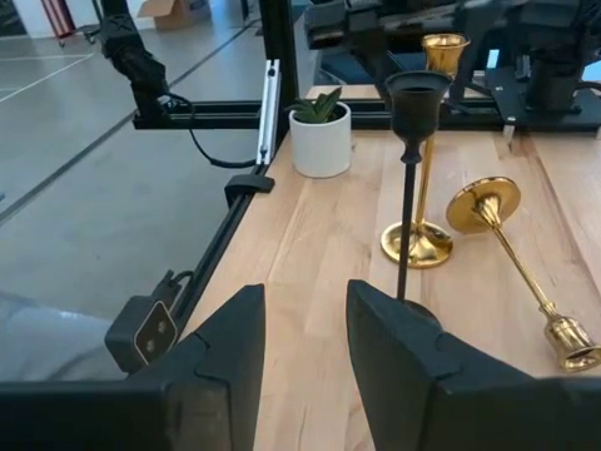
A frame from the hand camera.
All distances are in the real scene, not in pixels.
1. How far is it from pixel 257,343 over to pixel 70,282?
That's roughly 72.1 in.
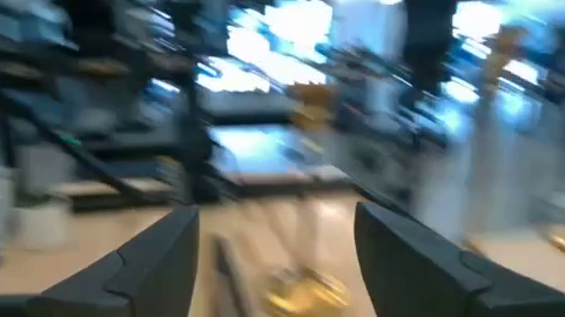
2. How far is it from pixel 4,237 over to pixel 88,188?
That's roughly 9.0 in.
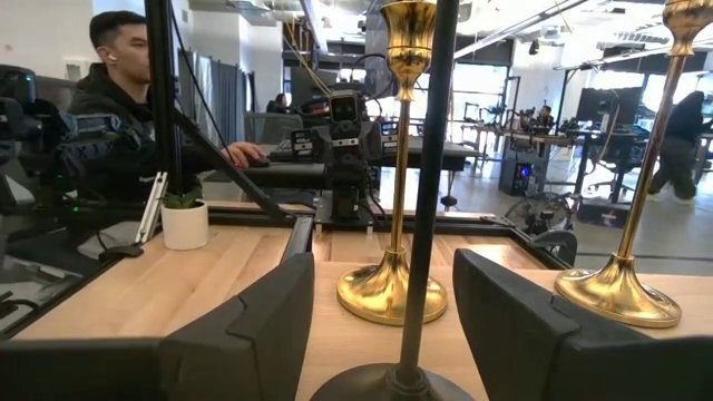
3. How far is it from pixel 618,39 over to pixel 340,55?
That's roughly 145.7 in.
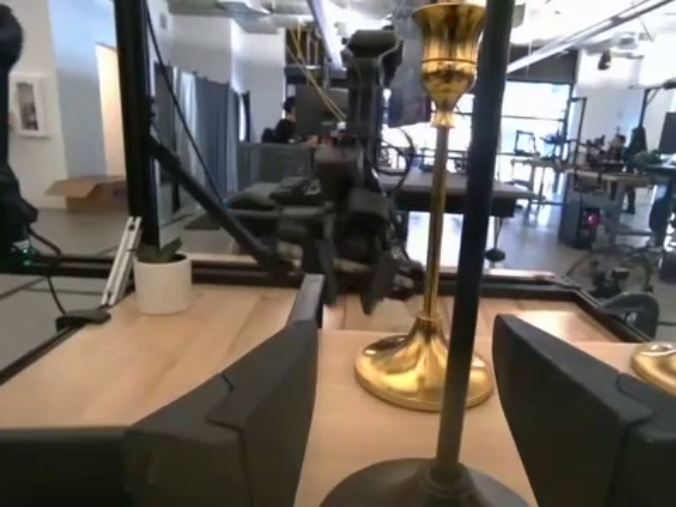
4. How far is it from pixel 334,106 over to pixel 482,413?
That's roughly 143.9 in.
